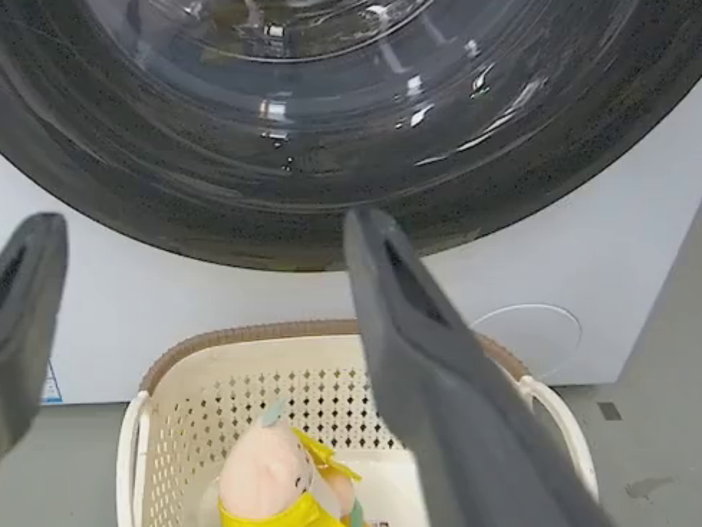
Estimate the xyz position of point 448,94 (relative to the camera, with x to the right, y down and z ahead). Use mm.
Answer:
(62, -111, 468)

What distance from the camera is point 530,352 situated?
67.1 cm

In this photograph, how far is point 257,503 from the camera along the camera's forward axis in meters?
0.47

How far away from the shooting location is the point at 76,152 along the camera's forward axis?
16.50 inches

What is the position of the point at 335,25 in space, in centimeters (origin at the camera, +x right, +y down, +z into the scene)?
(-1.2, -16.4, 47.3)

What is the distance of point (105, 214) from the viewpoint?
45.1cm

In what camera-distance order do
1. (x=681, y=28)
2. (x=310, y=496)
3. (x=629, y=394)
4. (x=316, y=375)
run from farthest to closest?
(x=629, y=394), (x=316, y=375), (x=310, y=496), (x=681, y=28)

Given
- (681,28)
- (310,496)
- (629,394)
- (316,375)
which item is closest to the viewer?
(681,28)

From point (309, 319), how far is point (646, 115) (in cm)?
29.3

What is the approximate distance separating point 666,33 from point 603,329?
12.10 inches

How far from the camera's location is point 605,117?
45.2 cm

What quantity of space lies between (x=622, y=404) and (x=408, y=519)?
0.26m

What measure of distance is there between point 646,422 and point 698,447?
0.148 ft

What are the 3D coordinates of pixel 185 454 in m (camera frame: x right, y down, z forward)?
(-0.135, 0.155, 0.568)

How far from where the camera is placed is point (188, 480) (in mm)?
568

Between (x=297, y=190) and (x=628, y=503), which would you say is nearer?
(x=297, y=190)

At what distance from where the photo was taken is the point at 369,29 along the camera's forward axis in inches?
18.84

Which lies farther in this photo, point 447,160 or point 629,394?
point 629,394

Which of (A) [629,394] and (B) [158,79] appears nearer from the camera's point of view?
(B) [158,79]

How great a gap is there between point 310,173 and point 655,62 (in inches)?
8.44

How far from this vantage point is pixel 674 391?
762 mm

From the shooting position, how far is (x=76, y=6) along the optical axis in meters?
0.40

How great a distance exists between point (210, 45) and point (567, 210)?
0.29 metres
